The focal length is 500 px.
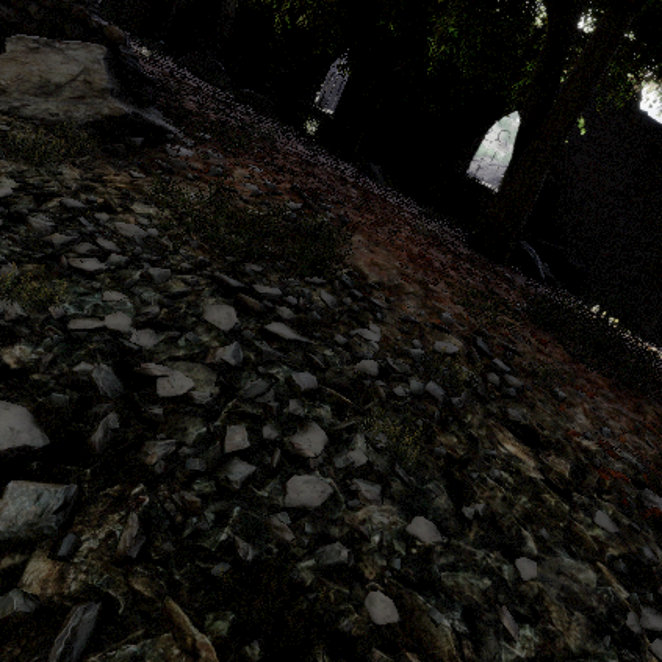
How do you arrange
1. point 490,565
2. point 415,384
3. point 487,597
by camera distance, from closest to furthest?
point 487,597 < point 490,565 < point 415,384

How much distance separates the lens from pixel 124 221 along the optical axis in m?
3.49

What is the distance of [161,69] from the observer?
8183 mm

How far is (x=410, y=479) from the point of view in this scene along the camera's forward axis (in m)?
2.31

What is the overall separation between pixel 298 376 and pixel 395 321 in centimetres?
119

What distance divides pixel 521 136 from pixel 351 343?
191 inches

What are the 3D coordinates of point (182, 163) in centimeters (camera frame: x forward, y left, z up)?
(464, 127, 147)

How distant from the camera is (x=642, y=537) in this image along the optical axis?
251 centimetres

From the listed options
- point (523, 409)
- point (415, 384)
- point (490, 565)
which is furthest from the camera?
point (523, 409)

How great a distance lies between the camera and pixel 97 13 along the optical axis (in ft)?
17.8

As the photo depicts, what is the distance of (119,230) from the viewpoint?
10.9 feet

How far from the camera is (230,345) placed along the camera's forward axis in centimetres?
267

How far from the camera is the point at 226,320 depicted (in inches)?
113

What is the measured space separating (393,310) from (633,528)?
2.06 m

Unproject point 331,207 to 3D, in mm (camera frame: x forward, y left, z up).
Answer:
(4980, -30, 1214)

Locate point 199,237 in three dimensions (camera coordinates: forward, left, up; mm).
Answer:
(3636, 883, 649)

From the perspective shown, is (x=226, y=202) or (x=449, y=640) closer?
(x=449, y=640)

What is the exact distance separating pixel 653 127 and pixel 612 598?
55.3 ft

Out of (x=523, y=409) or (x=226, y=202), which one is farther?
(x=226, y=202)

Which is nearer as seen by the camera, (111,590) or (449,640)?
(111,590)

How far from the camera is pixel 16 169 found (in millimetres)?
3596

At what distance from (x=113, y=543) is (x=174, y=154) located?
3945 millimetres

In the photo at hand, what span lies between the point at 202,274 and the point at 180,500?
1686 millimetres
